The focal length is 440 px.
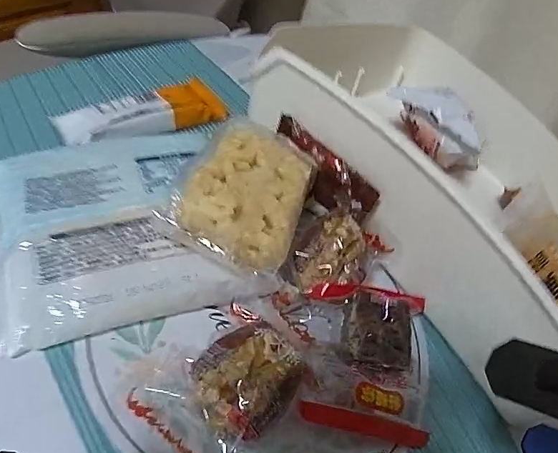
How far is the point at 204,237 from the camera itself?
0.216 m

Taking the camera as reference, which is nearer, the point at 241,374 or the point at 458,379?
the point at 241,374

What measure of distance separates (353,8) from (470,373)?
1.475 ft

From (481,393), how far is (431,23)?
0.401 meters

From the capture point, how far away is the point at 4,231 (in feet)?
0.675

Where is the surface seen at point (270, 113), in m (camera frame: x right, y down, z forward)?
(-0.003, -0.081, 0.309)

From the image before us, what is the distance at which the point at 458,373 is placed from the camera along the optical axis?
0.260m

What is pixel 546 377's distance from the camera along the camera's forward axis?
109mm

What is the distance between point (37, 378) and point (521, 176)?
45.6cm

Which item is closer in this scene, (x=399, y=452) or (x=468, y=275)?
(x=399, y=452)

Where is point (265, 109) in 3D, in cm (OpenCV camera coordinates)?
(-0.7, -8.4, 31.0)

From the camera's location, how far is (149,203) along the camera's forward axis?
23.6 cm

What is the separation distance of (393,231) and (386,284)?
3.9 centimetres

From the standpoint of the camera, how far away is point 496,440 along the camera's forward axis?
0.779ft

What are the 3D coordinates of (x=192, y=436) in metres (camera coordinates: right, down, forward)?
(-0.039, 0.098, 0.186)

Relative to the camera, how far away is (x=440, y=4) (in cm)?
43.7

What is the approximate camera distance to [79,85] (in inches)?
13.59

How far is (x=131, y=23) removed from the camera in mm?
418

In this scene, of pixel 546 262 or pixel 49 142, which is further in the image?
pixel 49 142

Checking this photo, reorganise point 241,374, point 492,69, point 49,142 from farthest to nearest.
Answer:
point 492,69 > point 49,142 > point 241,374

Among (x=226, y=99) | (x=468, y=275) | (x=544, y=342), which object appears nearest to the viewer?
(x=544, y=342)

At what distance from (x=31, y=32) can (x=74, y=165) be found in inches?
8.99

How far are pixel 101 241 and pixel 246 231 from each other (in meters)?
0.074
